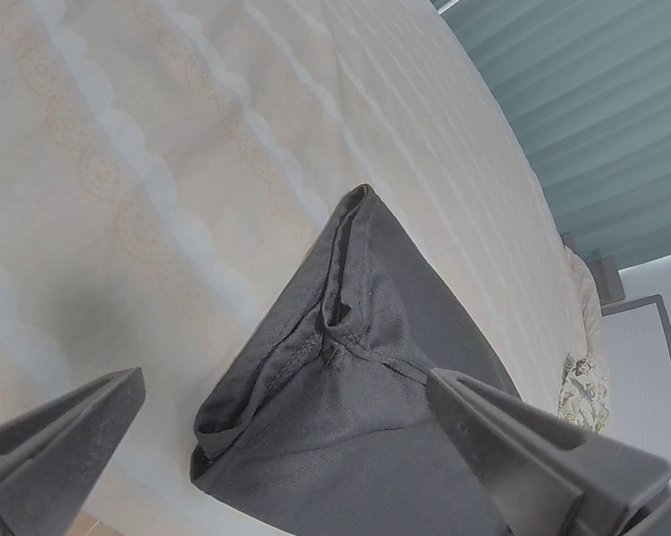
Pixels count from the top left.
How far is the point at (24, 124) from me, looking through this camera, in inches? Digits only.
2.9

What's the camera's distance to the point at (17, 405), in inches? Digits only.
2.6

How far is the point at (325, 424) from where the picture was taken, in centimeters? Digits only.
14.5

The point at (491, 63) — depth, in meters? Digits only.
1.242

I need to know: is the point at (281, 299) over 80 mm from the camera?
yes

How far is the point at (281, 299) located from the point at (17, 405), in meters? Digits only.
0.119

